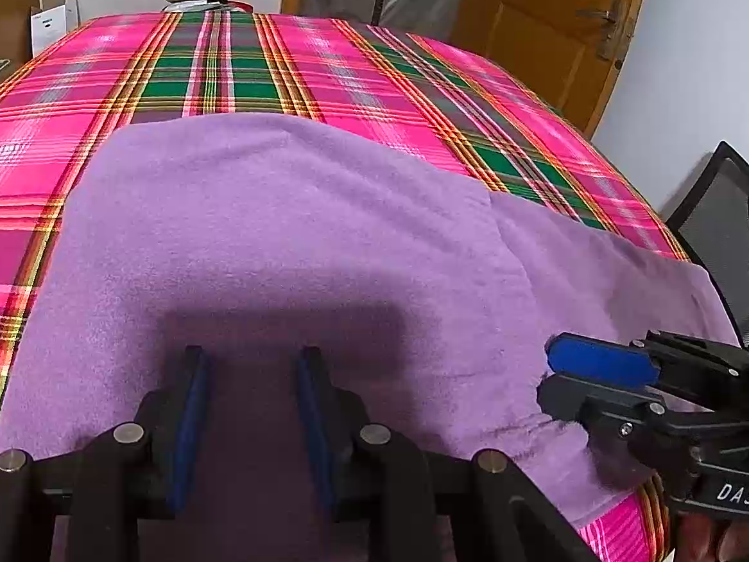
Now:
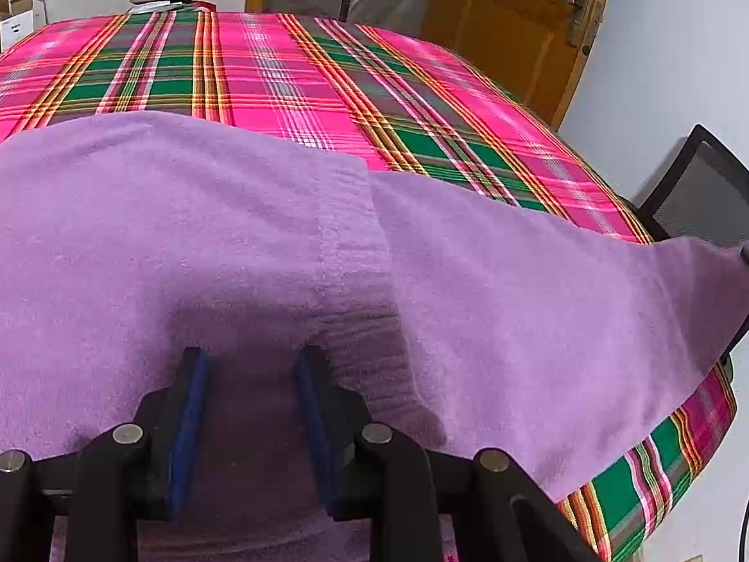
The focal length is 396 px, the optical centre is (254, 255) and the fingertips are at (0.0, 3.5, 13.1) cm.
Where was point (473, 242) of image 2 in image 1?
[563, 262]
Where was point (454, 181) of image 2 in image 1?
[530, 198]
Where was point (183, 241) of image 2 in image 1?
[365, 261]
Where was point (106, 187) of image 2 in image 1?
[269, 198]
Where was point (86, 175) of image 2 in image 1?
[238, 182]
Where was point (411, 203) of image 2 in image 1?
[512, 224]
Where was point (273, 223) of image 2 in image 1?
[436, 246]
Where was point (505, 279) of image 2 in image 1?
[589, 296]
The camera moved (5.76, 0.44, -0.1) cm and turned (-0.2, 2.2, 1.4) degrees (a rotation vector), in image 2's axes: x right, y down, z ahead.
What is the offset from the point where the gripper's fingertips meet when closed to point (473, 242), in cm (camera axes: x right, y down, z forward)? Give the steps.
Match in image 1: (563, 262)
Lens distortion: too large to triangulate
Estimated depth ~ 18.1 cm
Right of the camera ~ 11.3 cm
Down from the camera ~ -0.7 cm
From the fingertips = (right, down, depth) - fingertips = (11.3, -0.7, 18.1) - (0.0, 3.5, 13.1) = (11.3, -4.2, 5.0) cm
Between the fingers? no
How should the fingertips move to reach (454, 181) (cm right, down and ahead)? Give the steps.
Match in image 1: (530, 198)
Lens distortion: too large to triangulate
Estimated depth ~ 25.7 cm
Right of the camera ~ 14.5 cm
Down from the camera ~ -5.4 cm
From the fingertips = (right, down, depth) - fingertips = (14.5, -5.4, 25.7) - (0.0, 3.5, 13.1) = (14.5, -8.9, 12.6) cm
Between the fingers? no
